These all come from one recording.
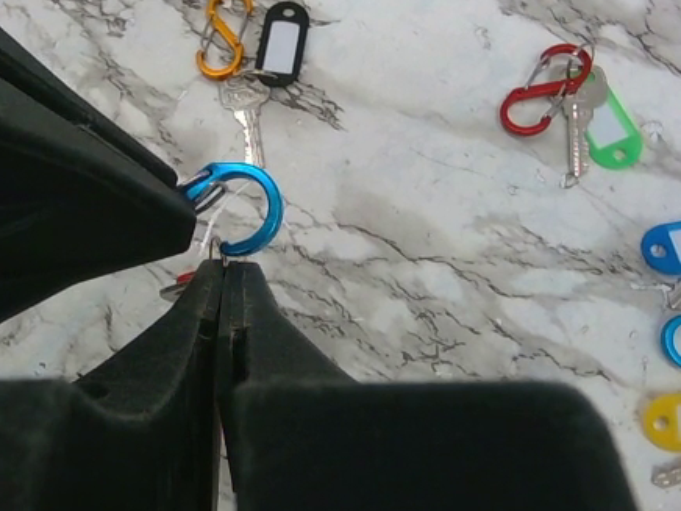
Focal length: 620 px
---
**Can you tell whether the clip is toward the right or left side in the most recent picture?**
left

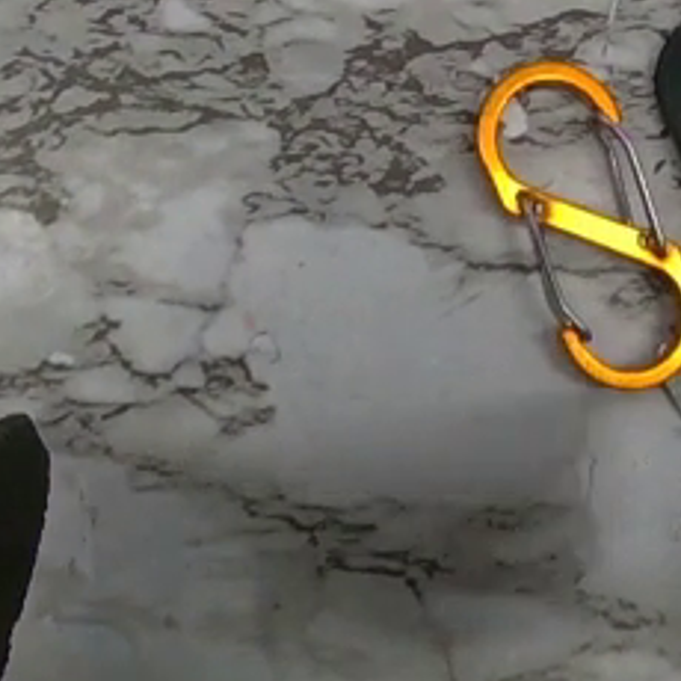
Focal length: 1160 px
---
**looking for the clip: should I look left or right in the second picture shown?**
right

